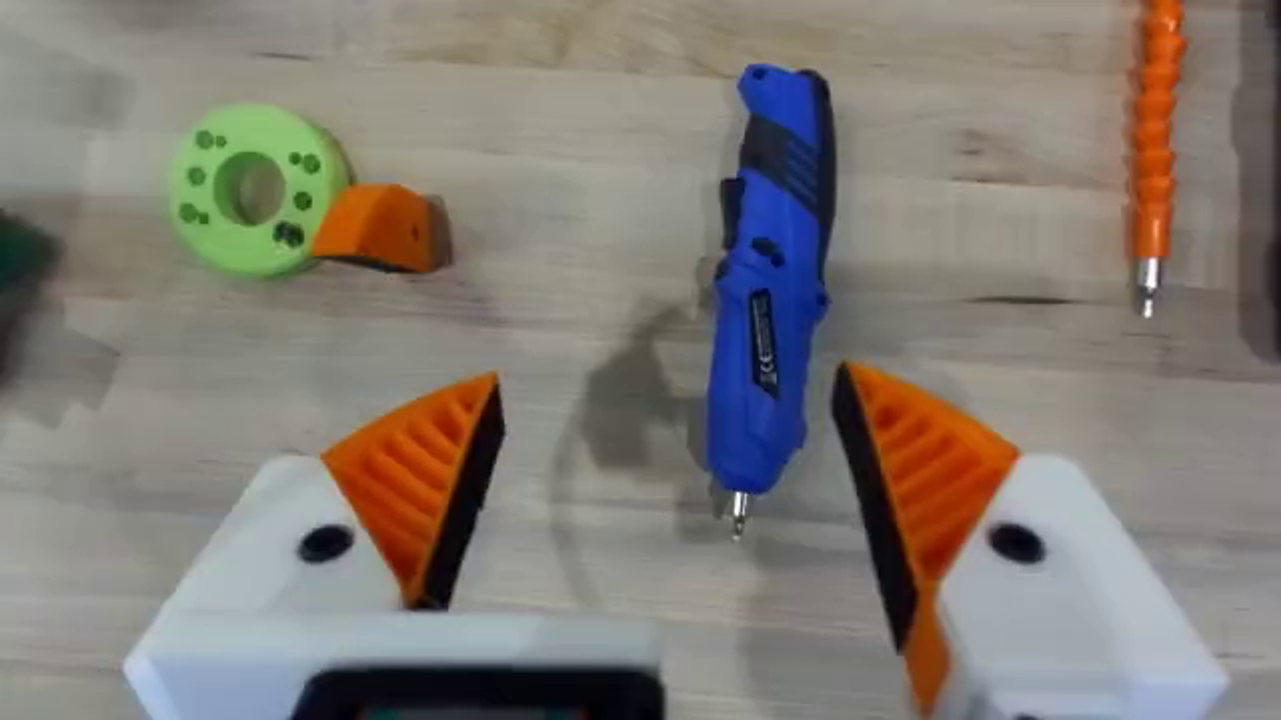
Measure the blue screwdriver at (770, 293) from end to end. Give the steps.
Actual size ~ 20.0 cm
Edges: (757, 494), (786, 71)
Apparent size = sqrt((786 - 757)**2 + (494 - 71)**2) = 424 px
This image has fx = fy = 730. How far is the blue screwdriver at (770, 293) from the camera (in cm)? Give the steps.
Distance = focal length * actual size / apparent size = 730 * 20.0 / 424 = 34.4 cm
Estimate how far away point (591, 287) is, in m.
0.385
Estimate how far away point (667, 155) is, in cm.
38.3
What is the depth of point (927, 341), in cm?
37.7
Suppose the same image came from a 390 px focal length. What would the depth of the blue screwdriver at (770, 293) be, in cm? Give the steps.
Distance = focal length * actual size / apparent size = 390 * 20.0 / 424 = 18.4 cm
